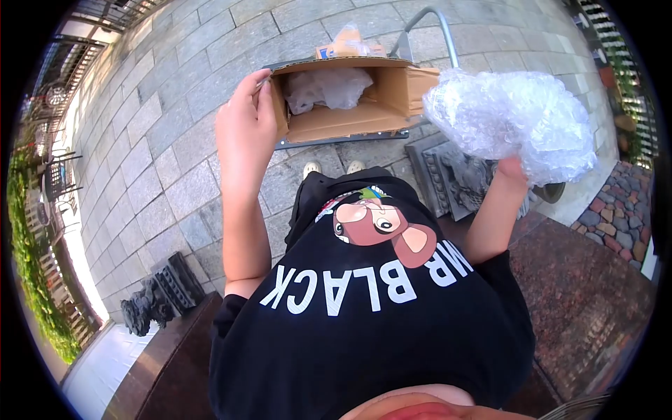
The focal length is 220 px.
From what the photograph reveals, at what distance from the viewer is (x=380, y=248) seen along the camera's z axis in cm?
26.7

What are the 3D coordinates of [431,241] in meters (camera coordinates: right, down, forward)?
(0.119, 0.045, 0.254)

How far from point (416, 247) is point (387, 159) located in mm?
1270

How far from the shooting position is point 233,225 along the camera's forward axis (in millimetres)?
263

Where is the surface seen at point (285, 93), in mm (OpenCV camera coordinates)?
(-100, -215, 363)

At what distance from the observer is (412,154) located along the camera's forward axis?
136.0cm

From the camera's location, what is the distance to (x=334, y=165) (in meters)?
1.447

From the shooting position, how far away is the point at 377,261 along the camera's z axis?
245 mm

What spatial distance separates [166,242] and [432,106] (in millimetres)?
2321

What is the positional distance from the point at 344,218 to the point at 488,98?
0.255m

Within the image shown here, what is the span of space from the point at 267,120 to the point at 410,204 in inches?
12.66

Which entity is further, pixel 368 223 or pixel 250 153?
pixel 368 223

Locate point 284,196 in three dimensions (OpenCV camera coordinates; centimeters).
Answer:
(-38.7, -7.2, 152.3)

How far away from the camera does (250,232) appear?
27.3 centimetres

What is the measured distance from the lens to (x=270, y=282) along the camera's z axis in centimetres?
24.6

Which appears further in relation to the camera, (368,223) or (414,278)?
(368,223)

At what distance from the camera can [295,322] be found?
199 millimetres

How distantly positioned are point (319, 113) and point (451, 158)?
2.791 feet

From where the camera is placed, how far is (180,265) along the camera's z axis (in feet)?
5.125

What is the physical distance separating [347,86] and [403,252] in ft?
1.036
